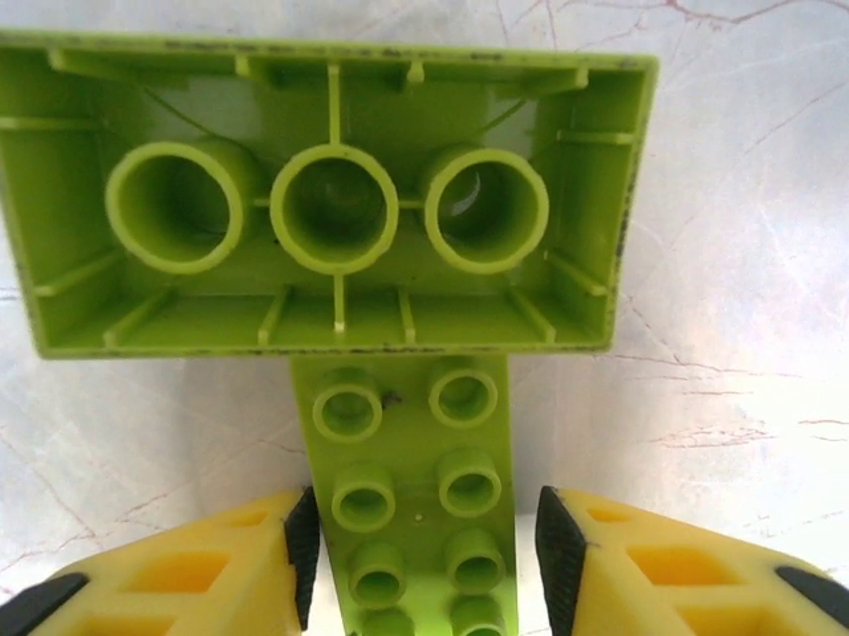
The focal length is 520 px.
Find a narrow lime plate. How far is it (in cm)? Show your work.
Location: (405, 517)
Opposite edges: (317, 500), (512, 492)
Apparent size = √((512 − 317)² + (500 − 492)²) = 195 px
True size ≈ 3.2 cm
Distance = focal length × true size / apparent size = 520 × 3.2 / 195 = 8.5 cm
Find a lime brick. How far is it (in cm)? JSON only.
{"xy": [332, 200], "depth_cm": 6.9}
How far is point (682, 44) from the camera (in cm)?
7.1
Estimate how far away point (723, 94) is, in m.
0.074
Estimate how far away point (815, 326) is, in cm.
8.9
